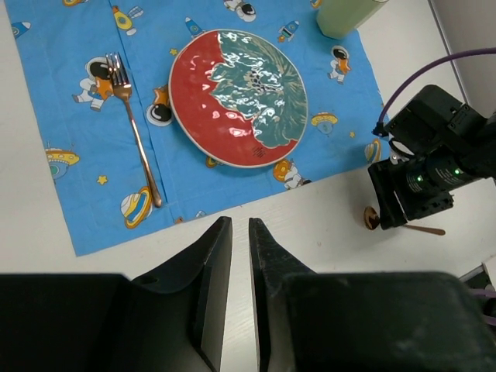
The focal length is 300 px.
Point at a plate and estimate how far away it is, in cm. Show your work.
Location: (238, 94)
Endpoints: (186, 46), (290, 150)
Size in the image = sqrt((290 - 186)**2 + (150 - 46)**2) = 147 px
True size ~ 21.3 cm
Depth = focal length * true size / size in the image = 300 * 21.3 / 147 = 43.5 cm
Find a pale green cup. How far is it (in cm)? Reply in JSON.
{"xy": [338, 15], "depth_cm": 50.7}
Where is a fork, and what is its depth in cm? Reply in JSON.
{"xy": [121, 84], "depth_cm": 41.0}
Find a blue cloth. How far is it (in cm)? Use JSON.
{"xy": [64, 36], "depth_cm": 39.6}
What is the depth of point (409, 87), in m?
0.614
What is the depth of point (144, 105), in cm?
41.7
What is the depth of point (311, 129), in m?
0.510
